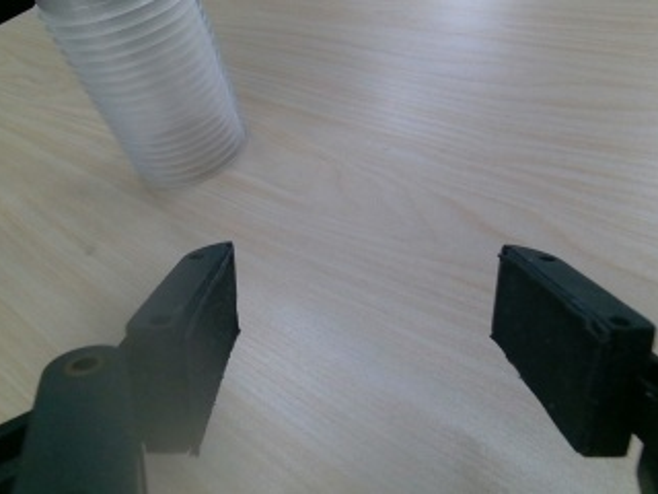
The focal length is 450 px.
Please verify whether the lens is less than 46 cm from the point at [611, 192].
Yes.
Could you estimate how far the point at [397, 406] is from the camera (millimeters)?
151 mm.
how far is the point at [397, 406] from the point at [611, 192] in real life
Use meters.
0.132 m.
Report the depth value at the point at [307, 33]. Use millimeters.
340 mm.
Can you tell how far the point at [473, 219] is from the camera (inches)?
7.7 in.
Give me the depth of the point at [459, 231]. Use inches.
7.6 in.
